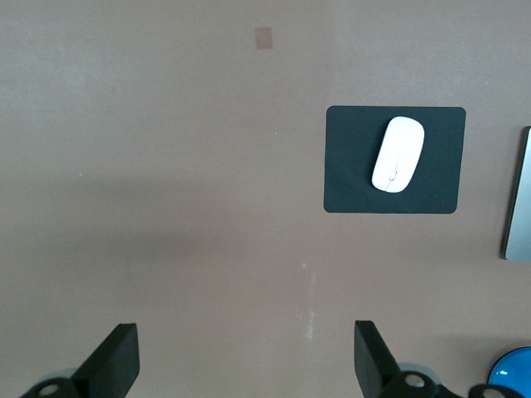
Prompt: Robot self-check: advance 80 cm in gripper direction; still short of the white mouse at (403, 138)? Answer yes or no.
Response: No

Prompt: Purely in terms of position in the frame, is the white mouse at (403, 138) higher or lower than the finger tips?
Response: Higher

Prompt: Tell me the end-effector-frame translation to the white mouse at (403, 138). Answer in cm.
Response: 20 to the right, then 10 up, then 37 forward

